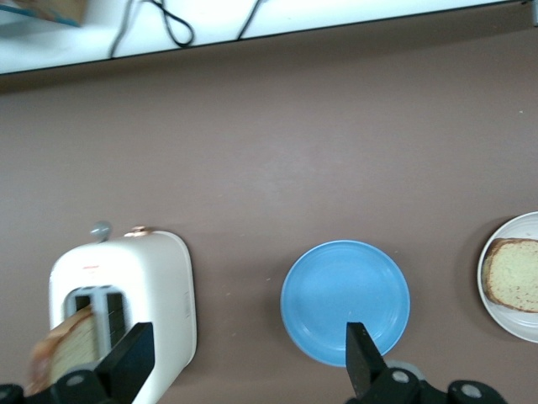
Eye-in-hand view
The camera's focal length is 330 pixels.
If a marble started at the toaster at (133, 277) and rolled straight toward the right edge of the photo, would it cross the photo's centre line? Yes
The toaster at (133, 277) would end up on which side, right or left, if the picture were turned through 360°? Left
